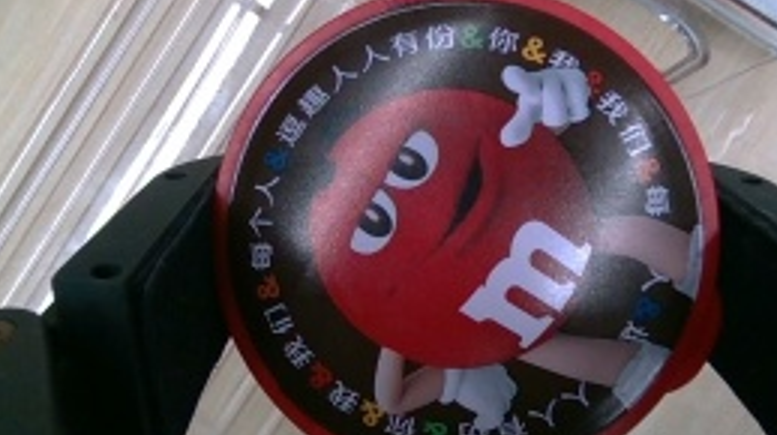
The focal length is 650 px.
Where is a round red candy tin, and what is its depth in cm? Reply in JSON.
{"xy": [463, 208], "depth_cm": 7.5}
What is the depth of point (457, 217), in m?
0.07
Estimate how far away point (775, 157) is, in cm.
15.8
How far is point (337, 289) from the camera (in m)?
0.08
